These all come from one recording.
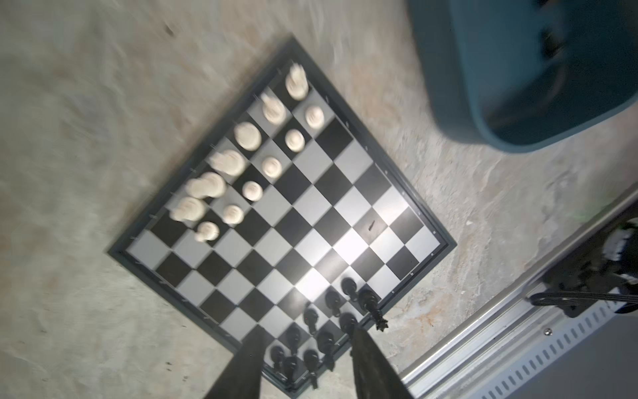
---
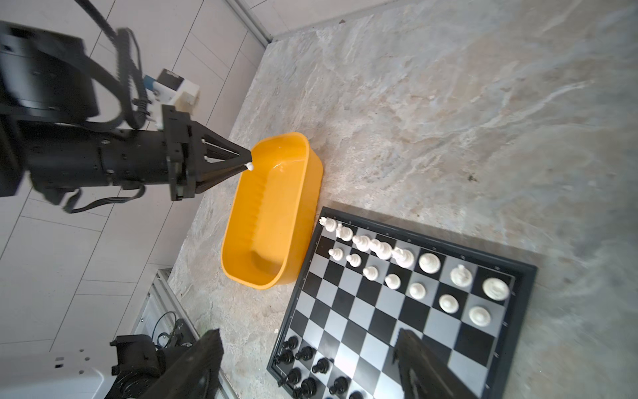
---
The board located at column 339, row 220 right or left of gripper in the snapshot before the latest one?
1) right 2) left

1)

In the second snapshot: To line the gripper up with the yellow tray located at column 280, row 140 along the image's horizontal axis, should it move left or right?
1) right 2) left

2)

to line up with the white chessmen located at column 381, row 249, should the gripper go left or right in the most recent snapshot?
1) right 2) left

1)

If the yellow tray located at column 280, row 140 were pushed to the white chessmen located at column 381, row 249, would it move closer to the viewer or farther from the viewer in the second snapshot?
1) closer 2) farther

1)

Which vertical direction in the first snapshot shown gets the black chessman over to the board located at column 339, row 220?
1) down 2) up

2)

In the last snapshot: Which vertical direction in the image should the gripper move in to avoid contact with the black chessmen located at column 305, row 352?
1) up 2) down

1)

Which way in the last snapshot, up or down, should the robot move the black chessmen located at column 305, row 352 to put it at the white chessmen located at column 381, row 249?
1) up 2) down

1)

